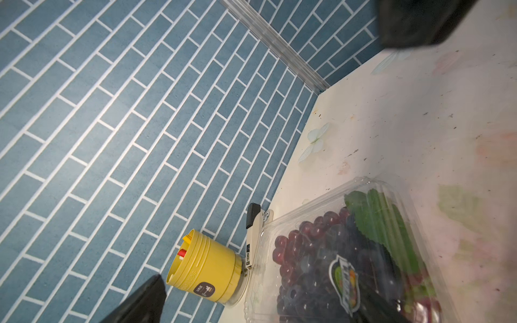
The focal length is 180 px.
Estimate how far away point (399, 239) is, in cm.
13.8
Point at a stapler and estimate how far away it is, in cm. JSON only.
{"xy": [253, 232], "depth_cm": 41.0}
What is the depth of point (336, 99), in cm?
50.1
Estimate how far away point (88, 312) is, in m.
0.381
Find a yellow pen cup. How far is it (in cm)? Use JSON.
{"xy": [206, 268], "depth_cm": 36.5}
